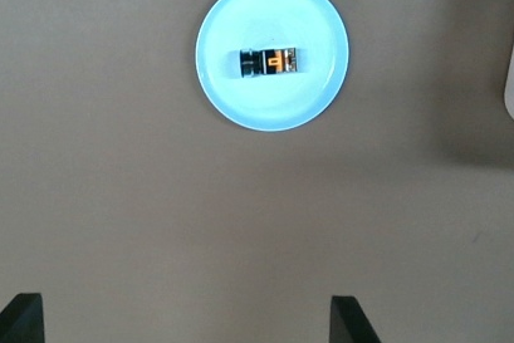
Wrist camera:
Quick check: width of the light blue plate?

18.5 centimeters

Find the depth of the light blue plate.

59.3 centimeters

